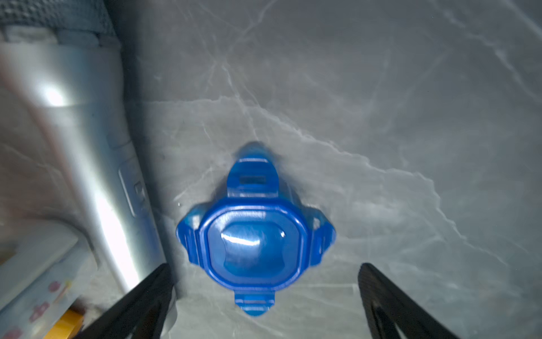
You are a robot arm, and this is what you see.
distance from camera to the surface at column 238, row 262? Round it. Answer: 15 cm
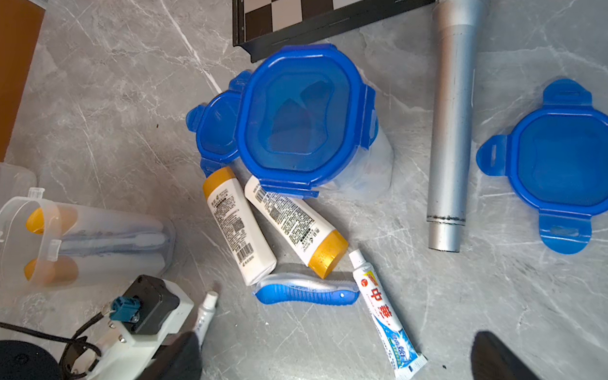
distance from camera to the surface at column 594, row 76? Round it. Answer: 24 cm
